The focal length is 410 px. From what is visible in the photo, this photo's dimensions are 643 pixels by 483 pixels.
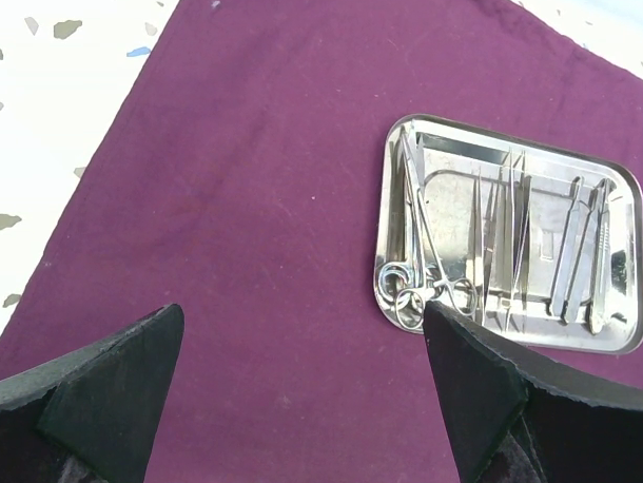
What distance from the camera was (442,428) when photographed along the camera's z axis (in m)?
0.285

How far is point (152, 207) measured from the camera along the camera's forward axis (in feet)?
0.868

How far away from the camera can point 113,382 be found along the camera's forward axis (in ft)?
0.319

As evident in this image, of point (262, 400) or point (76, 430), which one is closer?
point (76, 430)

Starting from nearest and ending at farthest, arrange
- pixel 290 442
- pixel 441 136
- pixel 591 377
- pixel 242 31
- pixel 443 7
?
pixel 591 377
pixel 290 442
pixel 242 31
pixel 441 136
pixel 443 7

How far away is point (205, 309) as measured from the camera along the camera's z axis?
0.856 ft

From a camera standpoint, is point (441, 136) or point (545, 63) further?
point (545, 63)

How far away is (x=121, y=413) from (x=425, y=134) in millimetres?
287

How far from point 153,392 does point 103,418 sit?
0.091 ft

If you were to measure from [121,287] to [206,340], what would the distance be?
6.1cm

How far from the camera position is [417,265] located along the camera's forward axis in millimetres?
297

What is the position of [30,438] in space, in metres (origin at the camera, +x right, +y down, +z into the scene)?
(-0.050, 0.033, 0.070)

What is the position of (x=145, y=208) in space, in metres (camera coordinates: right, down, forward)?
(-0.112, -0.021, 0.263)

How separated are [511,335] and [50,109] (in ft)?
1.171

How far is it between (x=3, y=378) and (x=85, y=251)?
81mm

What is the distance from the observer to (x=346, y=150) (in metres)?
0.305

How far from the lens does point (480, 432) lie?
0.098 meters

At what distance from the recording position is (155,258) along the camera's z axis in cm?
25.9

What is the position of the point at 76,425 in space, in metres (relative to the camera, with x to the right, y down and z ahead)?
(-0.050, 0.037, 0.083)

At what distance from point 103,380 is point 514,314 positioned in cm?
29.7

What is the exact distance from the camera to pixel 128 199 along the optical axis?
262 mm

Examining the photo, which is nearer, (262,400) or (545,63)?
(262,400)

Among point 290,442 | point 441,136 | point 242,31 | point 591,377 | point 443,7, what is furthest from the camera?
point 443,7
